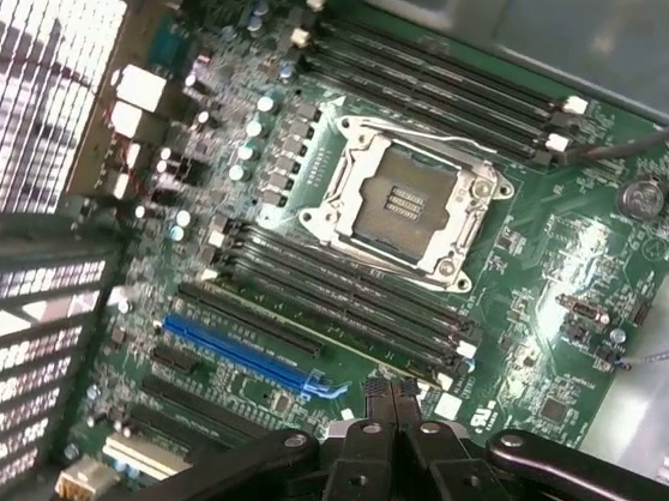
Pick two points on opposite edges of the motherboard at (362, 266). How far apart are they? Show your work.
Actual span ≈ 29.8 cm
Endpoints: (127, 215), (639, 326)
Span in the image = √((639 − 127)² + (326 − 215)²) = 524 px
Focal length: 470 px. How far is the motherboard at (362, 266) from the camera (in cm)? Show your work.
Depth = focal length × actual span ÷ span in the image = 470 × 29.8 ÷ 524 = 26.7 cm
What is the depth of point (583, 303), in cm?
24.7
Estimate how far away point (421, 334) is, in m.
0.264
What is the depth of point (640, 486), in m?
0.084
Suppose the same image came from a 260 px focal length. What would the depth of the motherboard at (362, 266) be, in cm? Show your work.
Depth = focal length × actual span ÷ span in the image = 260 × 29.8 ÷ 524 = 14.8 cm
